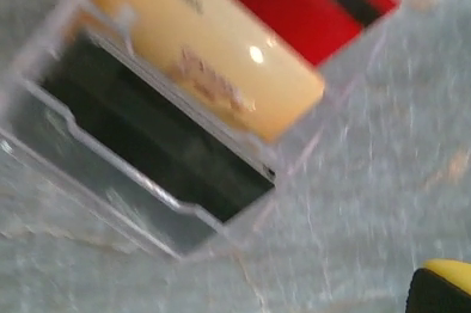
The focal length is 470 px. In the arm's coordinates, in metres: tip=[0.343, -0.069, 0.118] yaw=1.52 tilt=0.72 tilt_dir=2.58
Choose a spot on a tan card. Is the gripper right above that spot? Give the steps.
Tan card: at (188, 28)
Spot straight below the gripper: (78, 230)
Gap right in the picture ≈ 0.028 m
Gap up in the picture ≈ 0.075 m
Picture right, in the arm's axes = (cos(yaw), sin(yaw)) = (cos(1.52), sin(1.52)) = (0.051, 0.999)
Picture up, in the arm's axes = (-sin(yaw), cos(yaw)) = (-0.999, 0.051)
Move = gap right * picture right + gap up * picture up = 0.028 * (0.051, 0.999) + 0.075 * (-0.999, 0.051) = (-0.073, 0.032) m
New position = tip + move = (0.343, -0.069) + (-0.073, 0.032) = (0.270, -0.037) m
Distance to move = sqrt((-0.073)^2 + 0.032^2) = 0.080 m
Lined up (within 0.02 m)? 0.080 >= 0.02, so no
